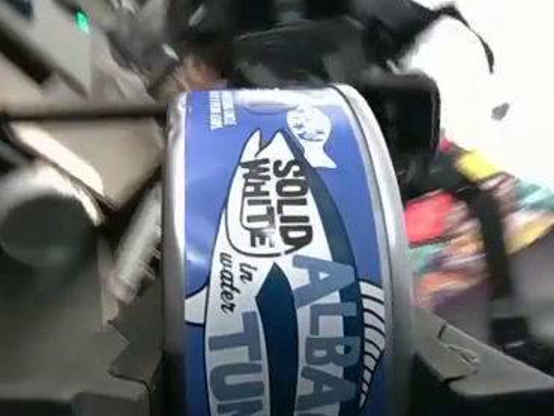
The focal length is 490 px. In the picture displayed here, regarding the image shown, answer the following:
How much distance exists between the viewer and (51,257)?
1.582ft

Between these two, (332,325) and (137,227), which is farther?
(137,227)

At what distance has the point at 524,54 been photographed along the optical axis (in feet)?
9.54

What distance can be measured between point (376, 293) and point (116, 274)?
525 mm

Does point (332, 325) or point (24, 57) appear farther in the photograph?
point (24, 57)

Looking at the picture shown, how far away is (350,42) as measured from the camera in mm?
220

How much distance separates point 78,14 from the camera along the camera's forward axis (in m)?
1.22

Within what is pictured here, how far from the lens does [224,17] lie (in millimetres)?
219

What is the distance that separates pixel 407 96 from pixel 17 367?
1.078ft

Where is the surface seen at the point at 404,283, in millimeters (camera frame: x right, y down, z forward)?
(18, 11, 72)

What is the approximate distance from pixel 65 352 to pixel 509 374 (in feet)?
1.35

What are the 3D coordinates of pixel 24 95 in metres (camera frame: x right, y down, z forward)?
(-0.404, -0.180, 0.730)

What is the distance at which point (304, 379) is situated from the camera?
69mm

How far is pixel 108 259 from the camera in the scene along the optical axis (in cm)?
58.0

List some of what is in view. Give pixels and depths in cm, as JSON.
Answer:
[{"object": "blue tuna can", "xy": [284, 278], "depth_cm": 6.9}]

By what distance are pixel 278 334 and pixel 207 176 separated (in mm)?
25

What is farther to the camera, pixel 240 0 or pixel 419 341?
pixel 240 0

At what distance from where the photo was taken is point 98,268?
0.54 m
